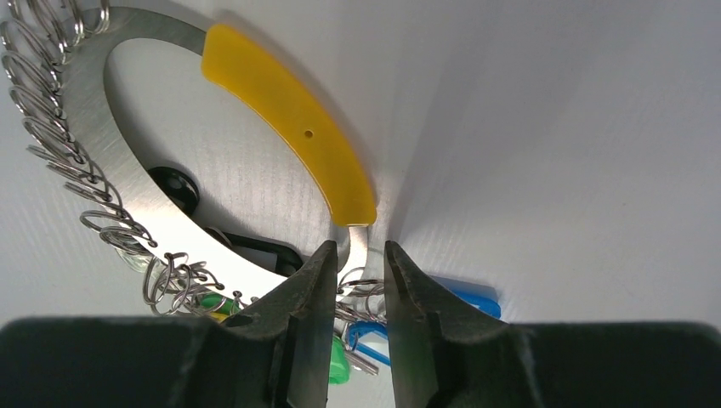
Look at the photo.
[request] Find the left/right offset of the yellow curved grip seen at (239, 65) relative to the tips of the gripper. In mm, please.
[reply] 35 left
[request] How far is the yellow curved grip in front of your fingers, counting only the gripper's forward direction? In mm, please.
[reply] 20
